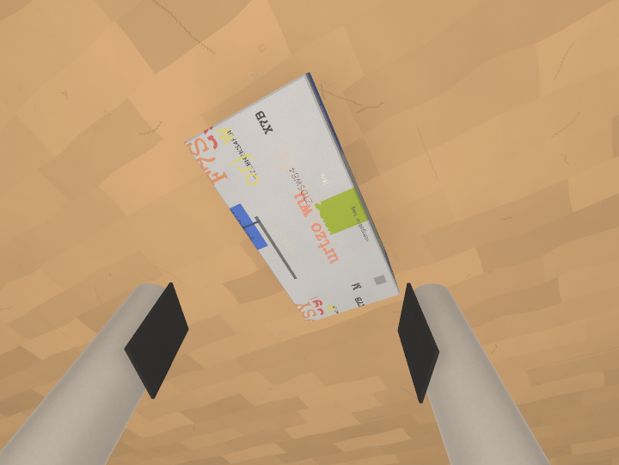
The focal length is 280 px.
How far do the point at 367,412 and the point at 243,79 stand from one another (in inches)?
12.66

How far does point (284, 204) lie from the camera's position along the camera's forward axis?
13.3cm

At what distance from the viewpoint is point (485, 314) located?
0.218 metres

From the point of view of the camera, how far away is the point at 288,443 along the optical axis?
0.338 m

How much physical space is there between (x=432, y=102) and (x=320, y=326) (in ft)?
0.586

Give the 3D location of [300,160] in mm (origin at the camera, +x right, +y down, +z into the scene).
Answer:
(-4, -31, 122)

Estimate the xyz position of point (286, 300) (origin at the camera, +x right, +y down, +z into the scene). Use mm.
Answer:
(-18, 53, 220)

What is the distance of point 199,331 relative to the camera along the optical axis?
0.244 meters

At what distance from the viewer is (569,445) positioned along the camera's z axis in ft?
1.018

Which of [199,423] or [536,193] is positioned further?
[199,423]

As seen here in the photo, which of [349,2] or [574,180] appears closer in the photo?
[349,2]

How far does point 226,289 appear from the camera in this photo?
21.7 centimetres

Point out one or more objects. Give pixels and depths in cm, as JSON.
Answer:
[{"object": "box", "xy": [298, 200], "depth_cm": 13.2}]

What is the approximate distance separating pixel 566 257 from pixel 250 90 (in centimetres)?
22.7

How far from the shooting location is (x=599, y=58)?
13.2 centimetres

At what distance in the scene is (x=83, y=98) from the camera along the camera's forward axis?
15.2 centimetres

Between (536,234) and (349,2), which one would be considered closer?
(349,2)

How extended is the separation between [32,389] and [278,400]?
0.884 feet
